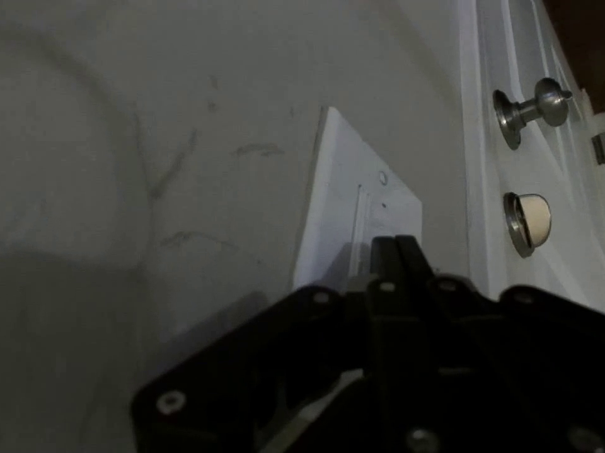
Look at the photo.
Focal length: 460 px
Between the spot at pixel (561,26) and the knob seen at (550,104), the one lying at greater depth is the spot at pixel (561,26).
The distance from the knob seen at (550,104) to the lock seen at (535,220) is 0.136 meters.
The vector from the spot at pixel (426,112) to the spot at pixel (561,26) has a length of 1.389 meters.
From the viewpoint of this photo, the lock seen at (535,220) is 0.434 meters away.
The spot at pixel (41,335) appears at a camera distance of 0.094 meters.
Of the spot at pixel (95,212) and the spot at pixel (426,112), nearest the camera position is the spot at pixel (95,212).
